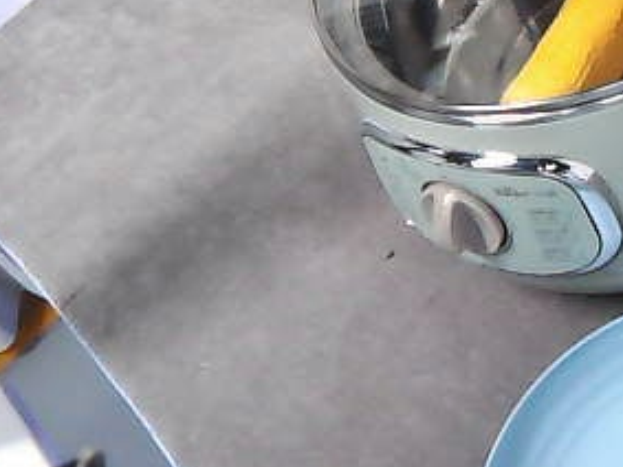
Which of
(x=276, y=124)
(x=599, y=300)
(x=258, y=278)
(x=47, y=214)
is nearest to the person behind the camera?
(x=599, y=300)

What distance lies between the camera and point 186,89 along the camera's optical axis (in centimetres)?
70.4

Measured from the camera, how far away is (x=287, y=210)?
58.7cm

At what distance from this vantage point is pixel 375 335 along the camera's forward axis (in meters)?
0.50

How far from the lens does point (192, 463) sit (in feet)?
1.66

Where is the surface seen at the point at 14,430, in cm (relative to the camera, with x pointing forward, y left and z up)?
(58.4, 16.4, -11.1)

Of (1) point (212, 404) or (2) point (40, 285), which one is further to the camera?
(2) point (40, 285)

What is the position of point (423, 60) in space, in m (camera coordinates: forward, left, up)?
(0.487, -0.055, 0.084)

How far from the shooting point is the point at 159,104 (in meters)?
0.71

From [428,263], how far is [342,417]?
9.3cm

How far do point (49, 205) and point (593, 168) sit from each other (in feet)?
1.41

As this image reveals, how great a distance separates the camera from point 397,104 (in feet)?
1.29

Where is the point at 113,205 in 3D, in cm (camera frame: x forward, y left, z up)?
(66.1, 12.4, 1.7)

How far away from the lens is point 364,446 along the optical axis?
464 millimetres

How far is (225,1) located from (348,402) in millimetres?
372

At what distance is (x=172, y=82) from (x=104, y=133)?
0.189 feet

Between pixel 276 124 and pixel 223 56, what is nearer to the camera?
pixel 276 124

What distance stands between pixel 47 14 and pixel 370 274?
17.67 inches

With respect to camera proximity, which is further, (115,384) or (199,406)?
(115,384)

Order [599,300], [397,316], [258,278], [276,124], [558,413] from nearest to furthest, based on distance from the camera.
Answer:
[558,413] < [599,300] < [397,316] < [258,278] < [276,124]

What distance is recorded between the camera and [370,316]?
50.9 centimetres

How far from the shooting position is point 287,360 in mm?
518

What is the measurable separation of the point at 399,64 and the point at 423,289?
0.381 feet
